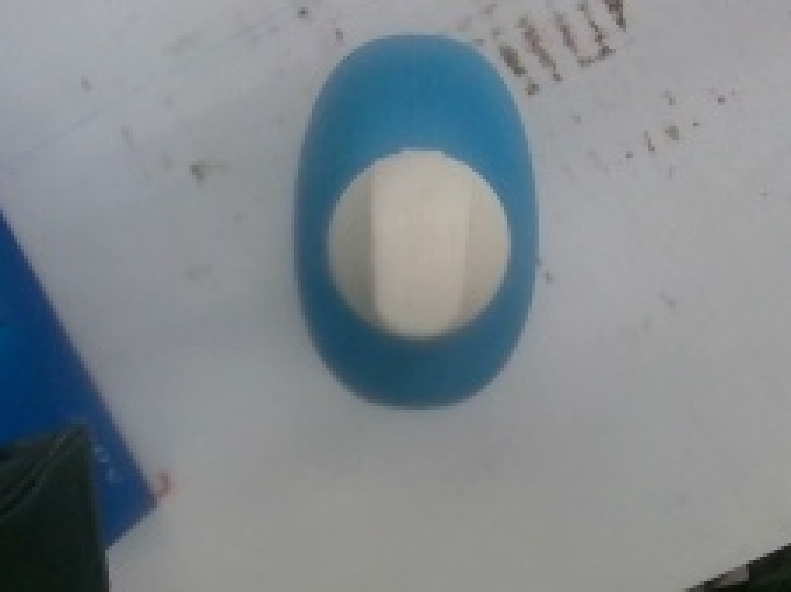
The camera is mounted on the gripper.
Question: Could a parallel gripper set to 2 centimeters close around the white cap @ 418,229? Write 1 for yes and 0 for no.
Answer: 0

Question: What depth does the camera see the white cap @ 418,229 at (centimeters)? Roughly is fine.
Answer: From the lens, the white cap @ 418,229 is about 13 centimeters away.

